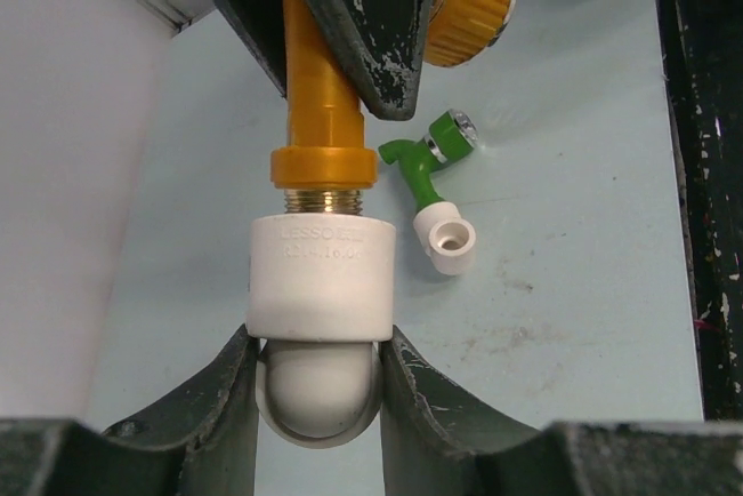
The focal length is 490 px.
(1) Need to know how long the white elbow fitting seen at (444, 231) is before moving on. (in centimeters) Roughly is fine.
Solution: 6 cm.
(2) what is distance between the green tap seen at (424, 154) and the white elbow fitting seen at (444, 231)
(in centimeters) Roughly is fine.
Solution: 8 cm.
(3) Quick check: the white elbow fitting seen at (444, 231) wider than 2 cm?
Solution: Yes.
(4) Checking: how far is the green tap from my camera right now? (in centimeters) Roughly is fine.
Solution: 42 cm.
